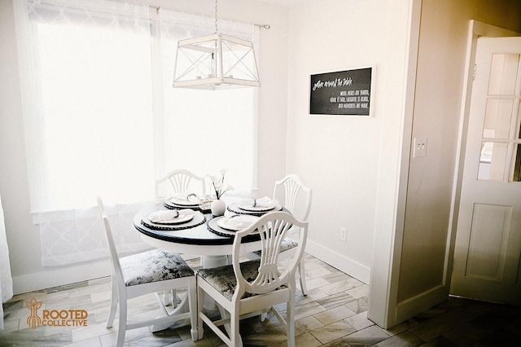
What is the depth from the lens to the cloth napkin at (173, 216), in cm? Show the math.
Edges: (147, 217), (193, 215)
True size across the line of sight ≈ 30.2 cm
Size in pixels = √((193 − 147)² + (217 − 215)²) = 46 px
Focal length ≈ 350 px
Distance from the camera = focal length × true size ÷ size in pixels = 350 × 30.2 ÷ 46 = 229.8 cm
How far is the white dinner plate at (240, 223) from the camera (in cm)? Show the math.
Edges: (217, 222), (259, 218)
True size across the line of sight ≈ 26.8 cm
Size in pixels = √((259 − 217)² + (222 − 218)²) = 42 px
Distance from the camera = focal length × true size ÷ size in pixels = 350 × 26.8 ÷ 42 = 223.3 cm
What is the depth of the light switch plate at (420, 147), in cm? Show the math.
Edges: (419, 137), (419, 157)
True size across the line of sight ≈ 13.6 cm
Size in pixels = 157 − 137 = 20 px
Distance from the camera = focal length × true size ÷ size in pixels = 350 × 13.6 ÷ 20 = 238.0 cm
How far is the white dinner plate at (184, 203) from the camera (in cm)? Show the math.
Edges: (170, 201), (200, 203)
True size across the line of sight ≈ 23.0 cm
Size in pixels = √((200 − 170)² + (203 − 201)²) = 30 px
Distance from the camera = focal length × true size ÷ size in pixels = 350 × 23.0 ÷ 30 = 268.3 cm
